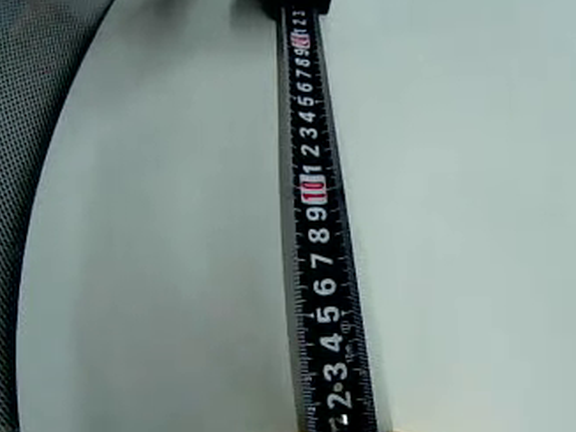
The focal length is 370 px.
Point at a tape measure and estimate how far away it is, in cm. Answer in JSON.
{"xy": [335, 387], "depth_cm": 11.3}
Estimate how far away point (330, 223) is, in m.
0.136
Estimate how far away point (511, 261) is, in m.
0.145
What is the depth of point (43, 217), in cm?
16.1
